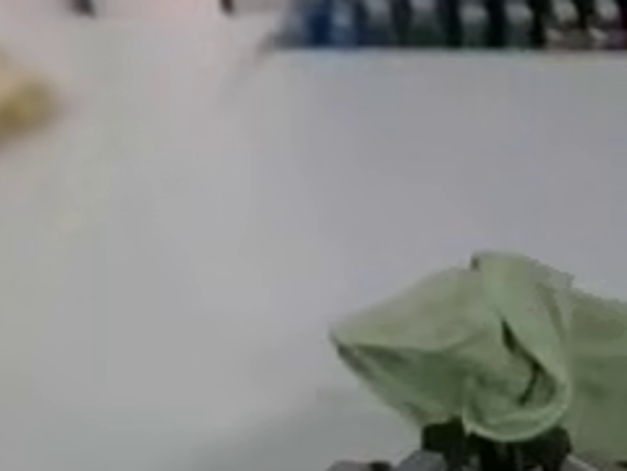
the surface at (393,422) z distance from camera: 29 cm
closest between the surface at (380,100) and the surface at (202,1): the surface at (380,100)
camera depth of the surface at (19,95): 53 cm
distance between the surface at (380,100) and the surface at (105,98): 17 cm
